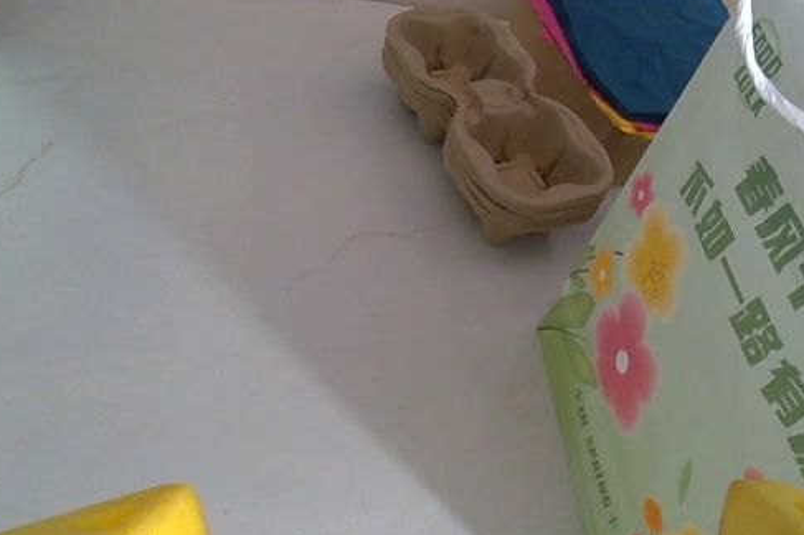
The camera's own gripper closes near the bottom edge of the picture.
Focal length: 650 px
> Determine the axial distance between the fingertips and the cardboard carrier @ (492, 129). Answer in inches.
about 15.6 inches
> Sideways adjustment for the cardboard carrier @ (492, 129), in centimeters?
2.5 centimeters to the right
